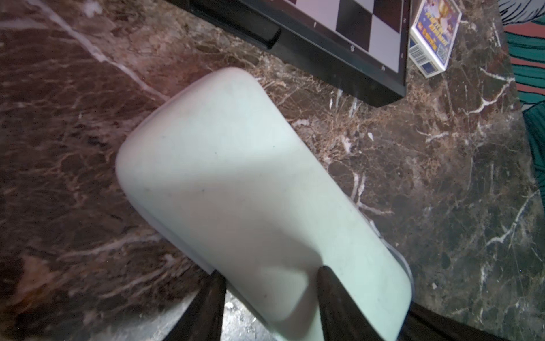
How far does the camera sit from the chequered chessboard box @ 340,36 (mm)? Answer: About 134 mm.
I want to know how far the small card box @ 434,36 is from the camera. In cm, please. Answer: About 20.4 cm.
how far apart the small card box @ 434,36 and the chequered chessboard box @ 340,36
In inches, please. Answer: About 5.8 in.
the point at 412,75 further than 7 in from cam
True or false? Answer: True.
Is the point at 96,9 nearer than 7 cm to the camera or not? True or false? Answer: False.
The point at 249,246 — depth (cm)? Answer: About 8.4 cm.
